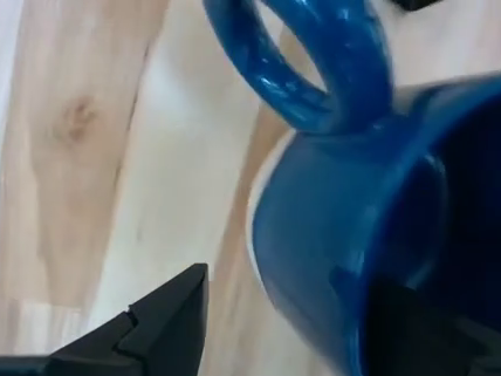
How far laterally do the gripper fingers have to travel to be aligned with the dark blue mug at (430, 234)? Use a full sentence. Centering the tool tip on the dark blue mug at (430, 234) calls for a sideways translation of 6.4 centimetres right.
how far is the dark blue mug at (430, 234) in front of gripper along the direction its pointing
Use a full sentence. In the gripper's forward direction, the gap from the tips to the dark blue mug at (430, 234) measures 4.3 centimetres.
